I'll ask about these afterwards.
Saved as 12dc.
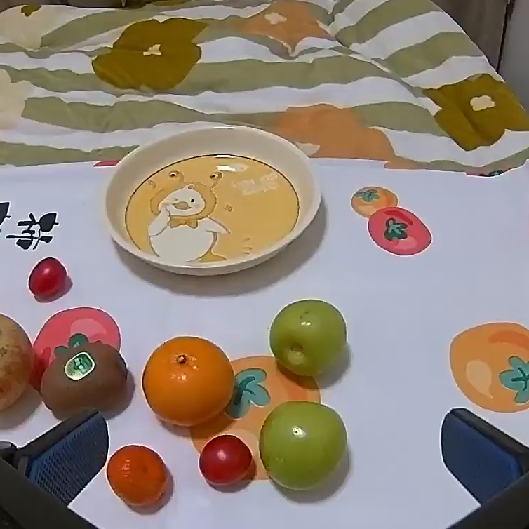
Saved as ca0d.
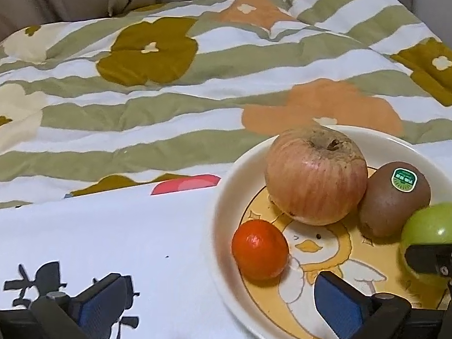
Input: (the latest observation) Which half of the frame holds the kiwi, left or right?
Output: Right
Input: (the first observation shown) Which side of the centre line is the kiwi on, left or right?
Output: Left
